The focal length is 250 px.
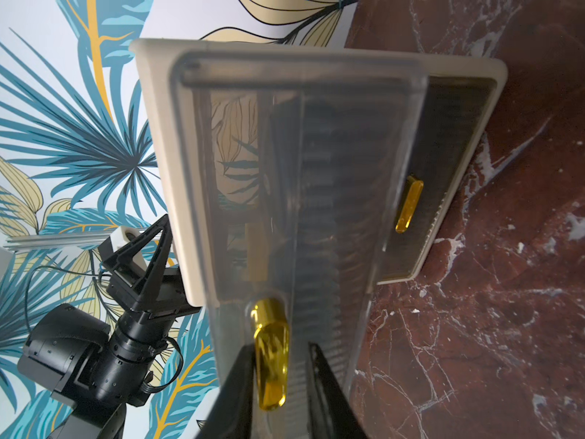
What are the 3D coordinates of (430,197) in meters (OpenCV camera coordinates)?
(0.126, -0.019, 0.234)

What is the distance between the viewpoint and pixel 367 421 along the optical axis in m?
0.443

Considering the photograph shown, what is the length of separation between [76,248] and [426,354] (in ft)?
3.318

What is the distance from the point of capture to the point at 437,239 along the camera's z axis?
269 mm

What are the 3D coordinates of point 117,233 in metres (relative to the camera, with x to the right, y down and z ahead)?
(-0.236, 0.017, 0.317)

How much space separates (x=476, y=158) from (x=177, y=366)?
801mm

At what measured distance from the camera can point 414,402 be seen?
32.1 centimetres

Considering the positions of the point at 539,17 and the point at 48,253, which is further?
the point at 48,253

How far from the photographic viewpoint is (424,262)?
28.9cm

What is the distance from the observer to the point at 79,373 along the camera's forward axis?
10.24 inches

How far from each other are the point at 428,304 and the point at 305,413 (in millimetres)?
209

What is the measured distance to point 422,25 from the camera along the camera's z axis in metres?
0.268

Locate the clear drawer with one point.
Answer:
[313, 190]

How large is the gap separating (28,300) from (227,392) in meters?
1.004

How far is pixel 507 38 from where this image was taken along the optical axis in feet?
0.634

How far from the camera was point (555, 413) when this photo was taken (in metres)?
0.182

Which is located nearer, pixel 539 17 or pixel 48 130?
pixel 539 17
